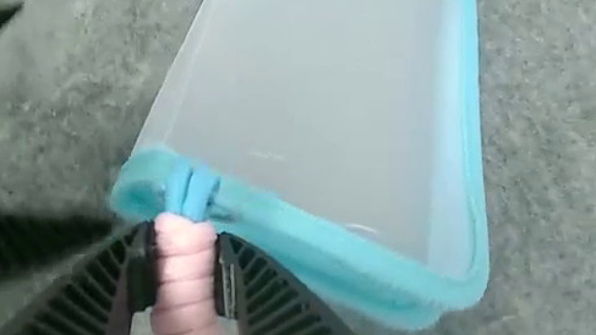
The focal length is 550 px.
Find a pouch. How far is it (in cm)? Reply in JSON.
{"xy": [344, 108], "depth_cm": 27.4}
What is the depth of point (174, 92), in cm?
26.1
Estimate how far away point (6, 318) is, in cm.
22.9
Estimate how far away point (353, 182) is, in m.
0.266
